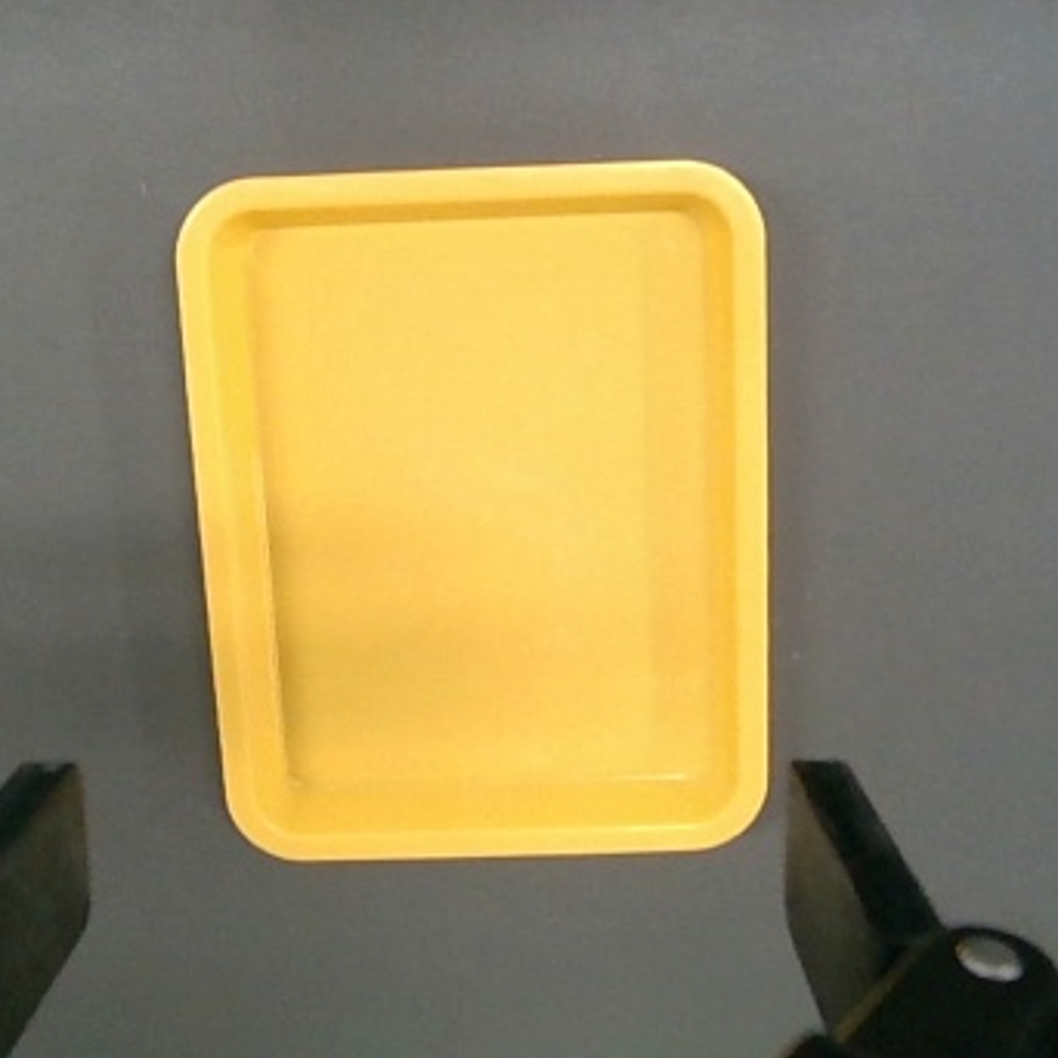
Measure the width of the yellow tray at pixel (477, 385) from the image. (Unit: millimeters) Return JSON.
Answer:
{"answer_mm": 263}
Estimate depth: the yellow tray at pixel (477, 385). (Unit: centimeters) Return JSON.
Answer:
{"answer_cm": 57.6}
